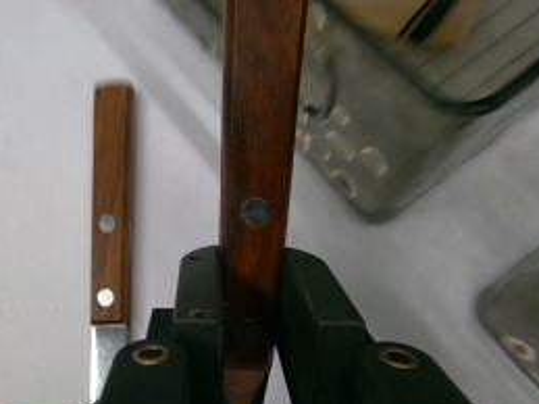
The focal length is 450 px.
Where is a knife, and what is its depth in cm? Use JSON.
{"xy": [113, 94], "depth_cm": 18.1}
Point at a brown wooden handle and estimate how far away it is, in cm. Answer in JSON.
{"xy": [263, 21], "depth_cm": 7.3}
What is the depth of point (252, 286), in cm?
8.8
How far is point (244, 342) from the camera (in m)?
0.091
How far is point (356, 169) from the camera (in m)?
0.144
